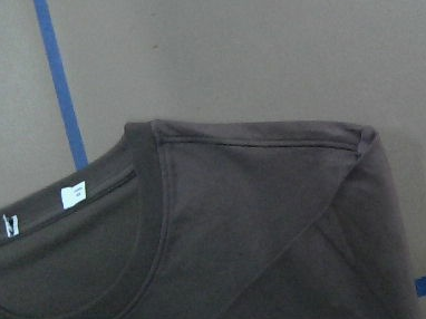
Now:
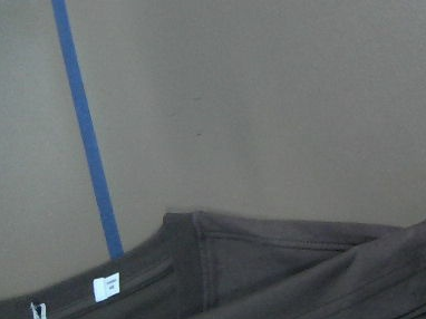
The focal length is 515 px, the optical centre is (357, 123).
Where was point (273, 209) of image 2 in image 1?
[226, 112]
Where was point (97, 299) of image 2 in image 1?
[65, 206]
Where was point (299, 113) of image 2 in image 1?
[249, 22]
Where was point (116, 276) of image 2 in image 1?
[82, 184]
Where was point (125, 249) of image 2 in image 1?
[89, 158]
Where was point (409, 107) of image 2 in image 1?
[350, 11]
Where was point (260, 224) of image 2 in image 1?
[214, 127]
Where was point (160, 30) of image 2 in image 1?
out of view
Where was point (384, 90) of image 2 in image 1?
out of view
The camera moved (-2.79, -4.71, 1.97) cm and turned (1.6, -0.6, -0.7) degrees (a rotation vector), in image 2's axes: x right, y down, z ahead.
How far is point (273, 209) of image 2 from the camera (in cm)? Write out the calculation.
Match in image 1: (226, 112)
Lens distortion: small
Without the rotation = (226, 112) rotated by (-1.6, 0.6, 0.7) degrees = (232, 125)
Parallax in y = 125 - 209 = -84 px
Pixels from centre = 125 - 123 = 2 px
Depth = (focal length * move down - pixels from centre * move ahead) / parallax = (515 * (-4.71) - 2 * 1.97) / (-84) = (-2425.65 - 3.94) / (-84) = -2429.59 / (-84) = 28.9 cm
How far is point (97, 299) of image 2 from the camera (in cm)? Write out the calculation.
Match in image 1: (65, 206)
Lens distortion: small
Without the rotation = (65, 206) rotated by (-1.6, 0.6, 0.7) degrees = (70, 217)
Parallax in y = 217 - 299 = -82 px
Pixels from centre = 217 - 123 = 94 px
Depth = (focal length * move down - pixels from centre * move ahead) / parallax = (515 * (-4.71) - 94 * 1.97) / (-82) = (-2425.65 - 185.18) / (-82) = -2610.83 / (-82) = 31.8 cm
